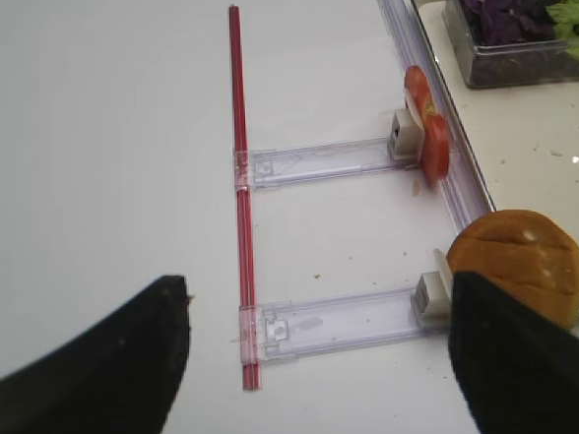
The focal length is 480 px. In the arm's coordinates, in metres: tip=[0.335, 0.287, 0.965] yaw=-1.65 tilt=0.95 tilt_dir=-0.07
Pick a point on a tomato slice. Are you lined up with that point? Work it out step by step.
Tomato slice: at (434, 159)
Where the gripper would land, going straight down: (320, 429)
Gap right in the image ≈ 0.087 m
Gap up in the image ≈ 0.171 m
Image right, in the arm's axes = (cos(yaw), sin(yaw)) = (cos(-1.65), sin(-1.65)) = (-0.079, -0.997)
Image up, in the arm's axes = (-sin(yaw), cos(yaw)) = (0.997, -0.079)
Move = gap right × image right + gap up × image up = 0.087 × (-0.079, -0.997) + 0.171 × (0.997, -0.079) = (0.164, -0.100) m
Target = tip + move = (0.335, 0.287) + (0.164, -0.100) = (0.499, 0.187) m
Length of the move = √(0.164² + (-0.100)²) = 0.192 m
Lined up (within 0.02 m)? 0.192 ≥ 0.02, so no
